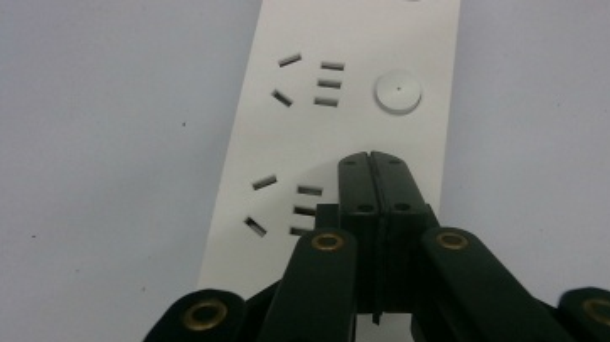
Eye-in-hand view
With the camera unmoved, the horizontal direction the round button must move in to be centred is left.
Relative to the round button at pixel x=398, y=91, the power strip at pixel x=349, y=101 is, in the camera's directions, 1.5 centimeters left, 0.3 centimeters down and 0.1 centimeters forward.
